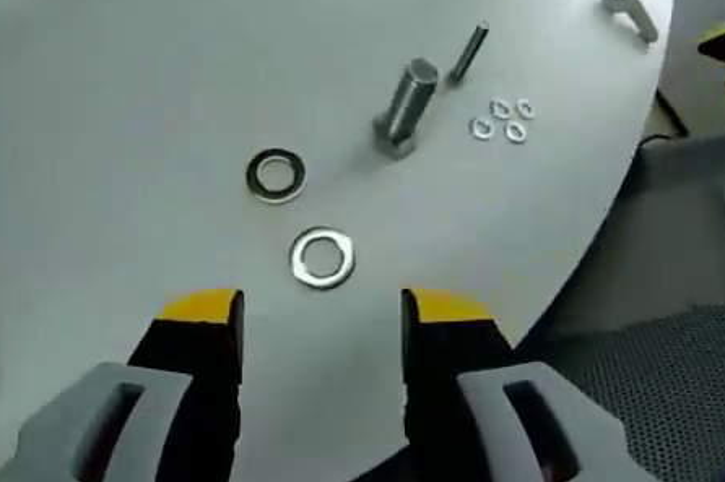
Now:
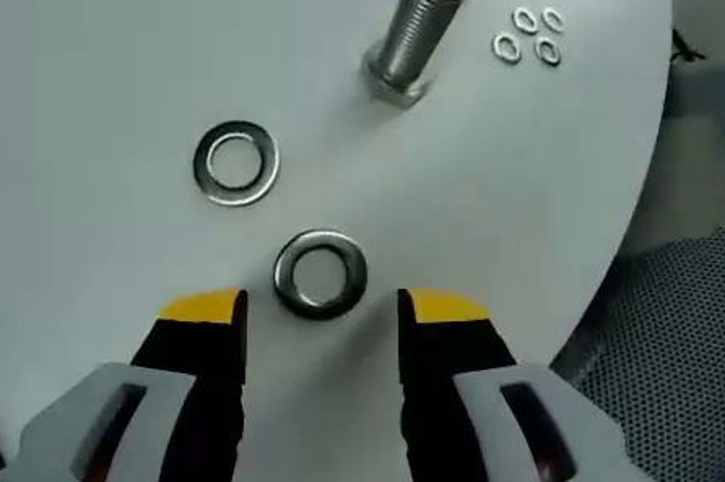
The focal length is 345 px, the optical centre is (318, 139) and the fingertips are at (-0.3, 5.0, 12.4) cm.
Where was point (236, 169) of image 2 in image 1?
[276, 180]
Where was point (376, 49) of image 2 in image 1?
[381, 116]
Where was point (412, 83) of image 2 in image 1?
[402, 142]
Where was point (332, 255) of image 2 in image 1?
[333, 246]
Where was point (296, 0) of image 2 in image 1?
[330, 74]
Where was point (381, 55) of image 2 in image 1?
[384, 120]
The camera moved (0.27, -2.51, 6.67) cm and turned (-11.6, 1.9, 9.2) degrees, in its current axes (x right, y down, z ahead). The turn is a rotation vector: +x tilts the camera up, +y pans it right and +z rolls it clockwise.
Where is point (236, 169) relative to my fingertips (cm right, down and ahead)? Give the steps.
Match in image 1: (276, 180)
Lens distortion: small
Corrected for the turn = (276, 180) rotated by (11.6, -1.9, -9.2) degrees = (266, 117)
Shift in y = 117 − 169 = -52 px
Pixels from centre = 117 − 139 = -22 px
Depth = (focal length × move down − pixels from centre × move ahead) / shift = (345 × (-2.51) − (-22) × 6.67) / (-52) = (-865.95 − (-146.74)) / (-52) = -719.21 / (-52) = 13.8 cm
Right of the camera = (x − centre x) × depth / focal length = (236 − 318) × 13.8 / 345 = -3.3 cm
Down from the camera = (y − centre y) × depth / focal length = (169 − 139) × 13.8 / 345 = 1.2 cm
Offset = (right, down, depth) − fingertips = (-3.3, 1.2, 13.8) − (-0.3, 5.0, 12.4) = (-3.0, -3.8, 1.4) cm
If I closed now, would that point be between the fingertips? no
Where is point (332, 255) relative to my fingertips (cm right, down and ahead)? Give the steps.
Match in image 1: (333, 246)
Lens distortion: small
Corrected for the turn = (333, 246) rotated by (11.6, -1.9, -9.2) degrees = (332, 171)
Shift in y = 171 − 255 = -84 px
Pixels from centre = 171 − 139 = 32 px
Depth = (focal length × move down − pixels from centre × move ahead) / shift = (345 × (-2.51) − 32 × 6.67) / (-84) = (-865.95 − 213.44) / (-84) = -1079.39 / (-84) = 12.8 cm
Right of the camera ≈ 0.6 cm
Down from the camera ≈ 4.5 cm
Offset = (right, down, depth) − fingertips = (0.6, 4.5, 12.8) − (-0.3, 5.0, 12.4) = (0.9, -0.5, 0.4) cm
If I closed now, would that point be between the fingertips? yes
